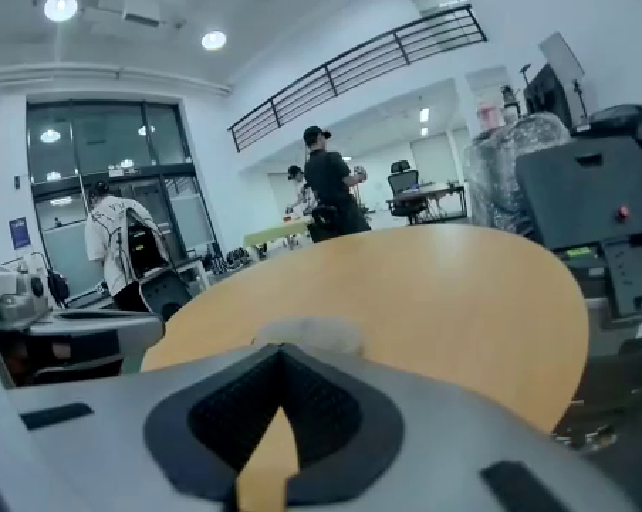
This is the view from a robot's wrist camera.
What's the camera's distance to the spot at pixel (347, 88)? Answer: 11.4 feet.
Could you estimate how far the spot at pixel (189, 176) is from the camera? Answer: 14.5 feet.
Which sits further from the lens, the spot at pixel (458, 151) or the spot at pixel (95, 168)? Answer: The spot at pixel (458, 151).
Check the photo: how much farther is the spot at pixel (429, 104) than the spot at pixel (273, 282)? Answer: 9.6 feet.
